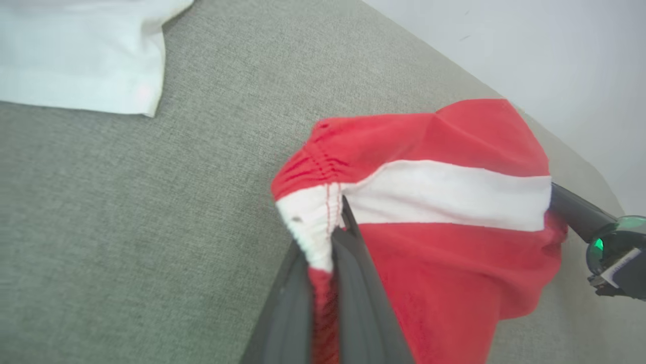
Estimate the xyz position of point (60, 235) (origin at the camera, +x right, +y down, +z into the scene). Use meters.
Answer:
(-0.114, 0.018, 0.101)

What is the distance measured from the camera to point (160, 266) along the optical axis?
112 millimetres

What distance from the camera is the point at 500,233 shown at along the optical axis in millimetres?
203

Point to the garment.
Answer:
(323, 222)

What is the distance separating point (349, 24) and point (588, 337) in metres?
0.391

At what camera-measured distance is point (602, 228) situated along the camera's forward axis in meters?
0.222

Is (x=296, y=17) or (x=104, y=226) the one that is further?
(x=296, y=17)

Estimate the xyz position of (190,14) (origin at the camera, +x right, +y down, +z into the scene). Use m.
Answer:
(-0.094, -0.125, 0.166)

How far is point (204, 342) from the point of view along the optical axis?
110 millimetres

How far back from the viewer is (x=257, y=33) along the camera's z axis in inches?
7.34

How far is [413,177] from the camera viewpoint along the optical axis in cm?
17.1

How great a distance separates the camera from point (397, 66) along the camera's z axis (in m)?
0.258

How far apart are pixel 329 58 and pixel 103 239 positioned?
0.199 metres

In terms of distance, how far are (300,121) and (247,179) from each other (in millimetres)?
57

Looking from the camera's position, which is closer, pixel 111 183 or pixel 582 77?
pixel 111 183

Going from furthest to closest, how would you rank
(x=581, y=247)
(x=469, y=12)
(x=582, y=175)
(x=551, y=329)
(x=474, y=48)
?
(x=474, y=48) > (x=469, y=12) > (x=582, y=175) > (x=581, y=247) > (x=551, y=329)

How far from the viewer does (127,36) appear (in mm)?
124

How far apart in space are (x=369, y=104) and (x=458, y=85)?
0.613ft
